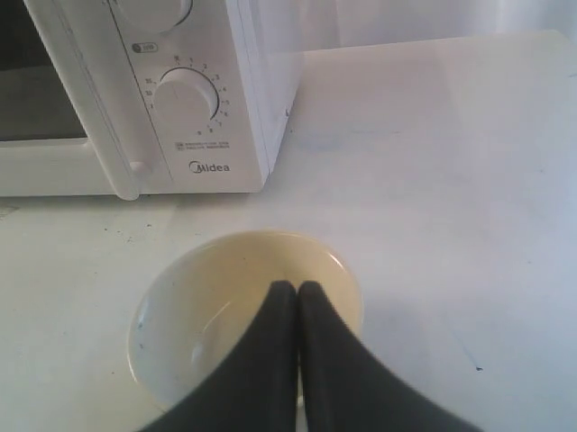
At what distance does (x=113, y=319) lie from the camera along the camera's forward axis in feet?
1.074

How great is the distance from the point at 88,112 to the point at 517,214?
337 mm

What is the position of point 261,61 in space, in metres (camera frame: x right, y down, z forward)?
(-0.022, -0.118, 0.385)

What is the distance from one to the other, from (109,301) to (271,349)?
29.7 cm

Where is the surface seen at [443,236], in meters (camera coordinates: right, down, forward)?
(0.122, 0.030, 0.348)

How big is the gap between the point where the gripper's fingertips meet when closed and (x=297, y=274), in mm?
164

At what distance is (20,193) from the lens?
0.447 m

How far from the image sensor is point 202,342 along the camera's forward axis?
28.7cm

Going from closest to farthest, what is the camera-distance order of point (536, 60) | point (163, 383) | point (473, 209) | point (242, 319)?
point (163, 383) < point (242, 319) < point (473, 209) < point (536, 60)

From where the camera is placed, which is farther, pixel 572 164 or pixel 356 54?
pixel 356 54

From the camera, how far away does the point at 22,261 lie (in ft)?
1.292

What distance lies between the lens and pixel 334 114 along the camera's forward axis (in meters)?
0.533

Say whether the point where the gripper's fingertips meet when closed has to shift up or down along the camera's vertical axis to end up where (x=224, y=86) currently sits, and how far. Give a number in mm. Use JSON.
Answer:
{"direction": "up", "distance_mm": 116}

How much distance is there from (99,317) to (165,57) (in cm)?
19.6

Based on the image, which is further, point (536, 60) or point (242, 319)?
point (536, 60)

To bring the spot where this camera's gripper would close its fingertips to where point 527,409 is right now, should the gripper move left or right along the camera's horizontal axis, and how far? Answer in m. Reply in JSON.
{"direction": "right", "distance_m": 0.126}

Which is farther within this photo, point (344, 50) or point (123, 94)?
point (344, 50)

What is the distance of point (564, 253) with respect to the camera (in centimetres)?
31.8

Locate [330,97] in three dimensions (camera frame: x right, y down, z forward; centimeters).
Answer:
(5.5, -12.9, 57.0)

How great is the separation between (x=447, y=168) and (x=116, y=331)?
31.3 cm

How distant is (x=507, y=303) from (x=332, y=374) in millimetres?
259

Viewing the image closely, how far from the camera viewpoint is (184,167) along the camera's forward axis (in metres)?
0.384

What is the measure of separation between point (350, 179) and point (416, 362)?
0.640 ft

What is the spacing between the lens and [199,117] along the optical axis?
330mm

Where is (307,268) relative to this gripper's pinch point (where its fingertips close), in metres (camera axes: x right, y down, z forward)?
(0.011, 0.011, 0.158)

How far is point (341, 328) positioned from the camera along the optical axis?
91mm

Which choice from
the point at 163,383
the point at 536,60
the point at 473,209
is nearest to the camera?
the point at 163,383
